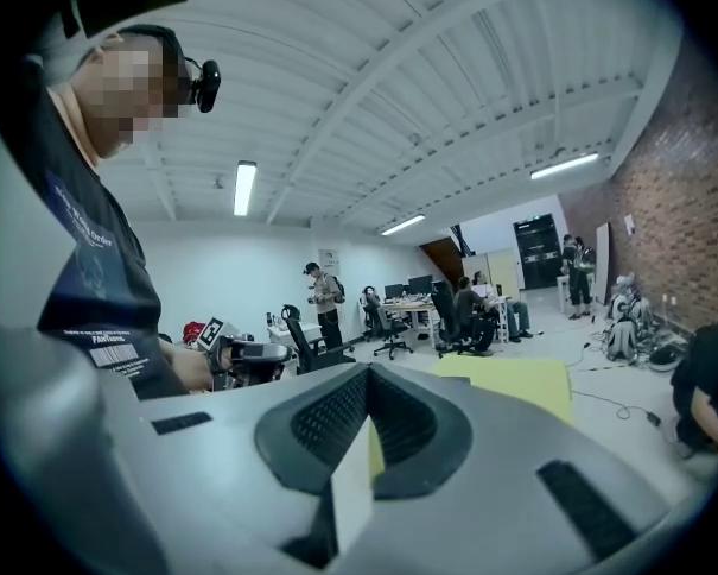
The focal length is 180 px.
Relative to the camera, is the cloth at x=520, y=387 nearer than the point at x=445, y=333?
Yes.
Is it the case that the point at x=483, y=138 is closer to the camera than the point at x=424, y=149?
Yes.
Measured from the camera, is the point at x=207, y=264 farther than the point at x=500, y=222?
No.
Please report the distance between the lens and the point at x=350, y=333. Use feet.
~13.0 ft.
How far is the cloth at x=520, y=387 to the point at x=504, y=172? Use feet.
~12.2 ft.
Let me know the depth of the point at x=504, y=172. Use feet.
~7.6 ft.
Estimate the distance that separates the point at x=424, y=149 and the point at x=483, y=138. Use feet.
~2.6 ft.
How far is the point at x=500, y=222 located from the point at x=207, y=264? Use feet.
~30.9 ft.
